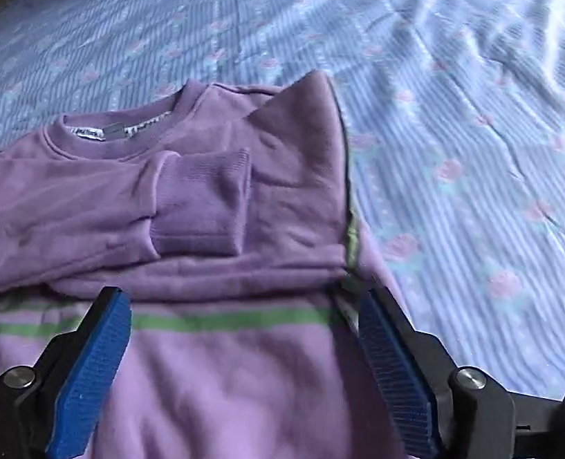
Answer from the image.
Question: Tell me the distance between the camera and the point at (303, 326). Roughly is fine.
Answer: 9 in

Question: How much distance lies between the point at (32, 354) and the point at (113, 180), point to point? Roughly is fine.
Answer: 5 in

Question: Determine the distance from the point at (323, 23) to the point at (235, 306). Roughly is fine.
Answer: 13 in

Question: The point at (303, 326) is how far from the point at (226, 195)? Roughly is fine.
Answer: 4 in

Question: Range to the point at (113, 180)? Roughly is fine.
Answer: 10 in

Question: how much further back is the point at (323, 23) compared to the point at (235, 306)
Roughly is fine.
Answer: 8 in

